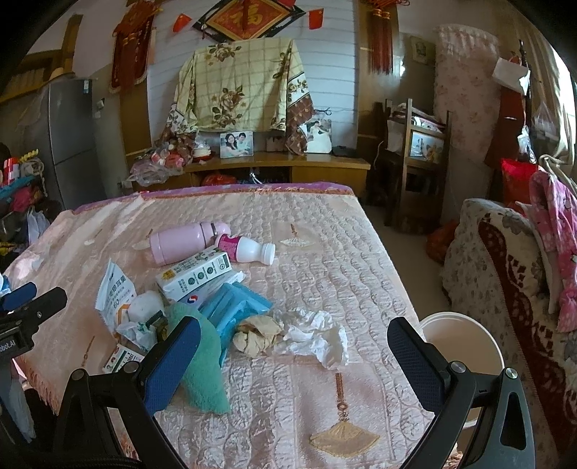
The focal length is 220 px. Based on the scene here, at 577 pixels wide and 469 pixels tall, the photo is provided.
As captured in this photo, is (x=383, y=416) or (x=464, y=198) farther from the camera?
(x=464, y=198)

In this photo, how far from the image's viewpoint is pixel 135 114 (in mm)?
1310

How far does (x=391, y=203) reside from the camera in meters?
1.414

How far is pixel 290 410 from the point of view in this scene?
0.201 meters

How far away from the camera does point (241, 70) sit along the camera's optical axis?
114.4 centimetres

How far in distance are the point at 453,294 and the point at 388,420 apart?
2.965 ft

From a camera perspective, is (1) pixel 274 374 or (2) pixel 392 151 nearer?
(1) pixel 274 374

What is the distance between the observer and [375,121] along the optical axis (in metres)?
1.454

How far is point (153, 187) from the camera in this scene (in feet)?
4.475

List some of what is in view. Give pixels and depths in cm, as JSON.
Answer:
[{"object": "blue tissue pack", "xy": [234, 307], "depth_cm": 27.3}, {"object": "white plastic bottle", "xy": [249, 249], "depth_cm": 39.2}, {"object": "brownish paper wad", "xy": [258, 334], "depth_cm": 24.8}, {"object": "crumpled white tissue", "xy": [317, 339], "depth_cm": 26.4}, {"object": "green fuzzy cloth", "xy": [202, 364], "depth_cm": 19.3}, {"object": "white bucket", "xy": [465, 343], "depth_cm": 38.1}]

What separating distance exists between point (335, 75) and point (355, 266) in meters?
1.661

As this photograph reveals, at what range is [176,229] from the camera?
396mm

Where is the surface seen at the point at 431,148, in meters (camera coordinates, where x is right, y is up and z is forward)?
(0.955, 0.724, 1.148)

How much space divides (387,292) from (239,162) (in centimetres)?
138.9

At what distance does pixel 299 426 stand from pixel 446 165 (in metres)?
1.662

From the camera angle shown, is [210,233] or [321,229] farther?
[321,229]

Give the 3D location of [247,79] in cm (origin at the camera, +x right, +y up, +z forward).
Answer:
(-30.5, 125.6, 119.2)

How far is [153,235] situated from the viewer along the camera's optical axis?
0.377 m
